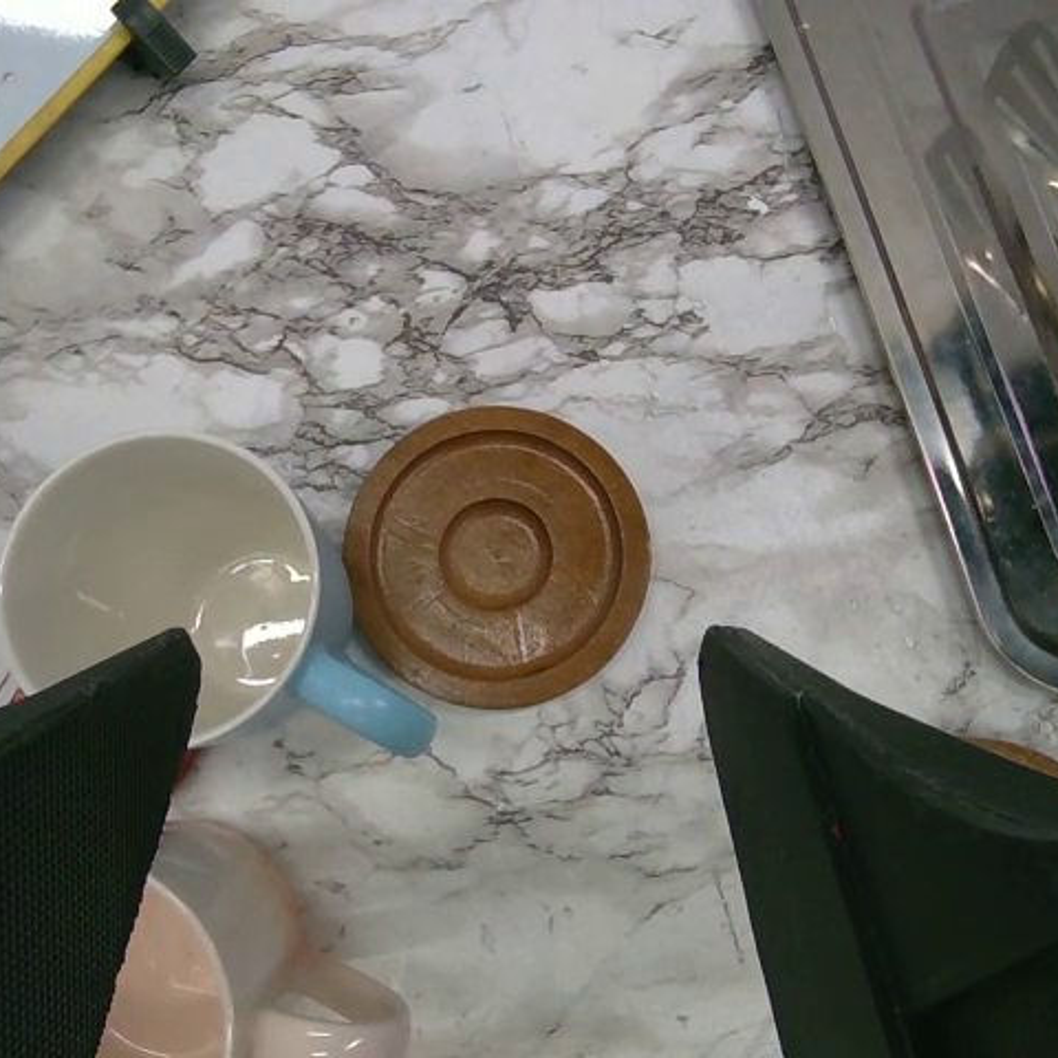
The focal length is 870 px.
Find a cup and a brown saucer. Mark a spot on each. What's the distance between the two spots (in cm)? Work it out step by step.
Cup: at (162, 530), depth: about 26.8 cm
Brown saucer: at (499, 530), depth: about 31.4 cm
Gap across the image: about 10.5 cm
Depth gap = 31.4 - 26.8 = 4.6 cm
Straight-line distance = sqrt(gap across the image^2 + depth gap^2) = sqrt(10.5^2 + 4.6^2) = 11.5 cm
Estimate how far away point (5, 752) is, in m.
0.090
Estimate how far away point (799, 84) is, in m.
0.346
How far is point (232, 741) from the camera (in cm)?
30.8
